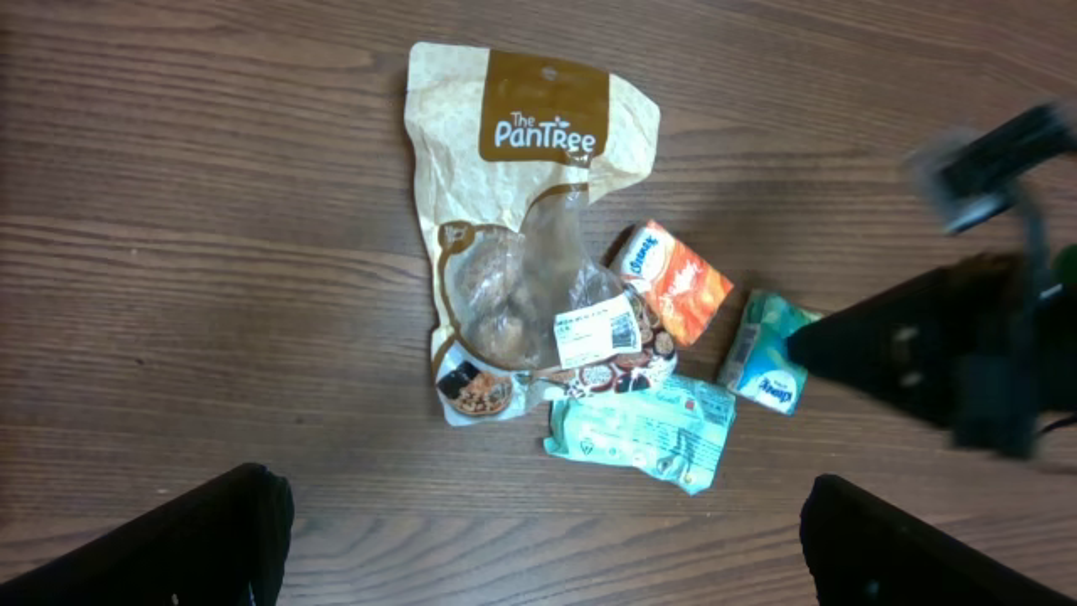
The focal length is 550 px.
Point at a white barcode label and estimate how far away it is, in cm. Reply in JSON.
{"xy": [596, 330], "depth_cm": 30.9}
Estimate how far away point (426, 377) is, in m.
0.338
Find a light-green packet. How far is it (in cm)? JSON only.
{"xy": [652, 430], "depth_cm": 34.5}
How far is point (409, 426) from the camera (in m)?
0.336
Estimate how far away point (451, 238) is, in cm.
32.2
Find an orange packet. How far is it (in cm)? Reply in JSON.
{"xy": [682, 287], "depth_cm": 35.0}
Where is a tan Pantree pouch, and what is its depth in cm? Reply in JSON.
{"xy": [532, 128], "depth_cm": 28.6}
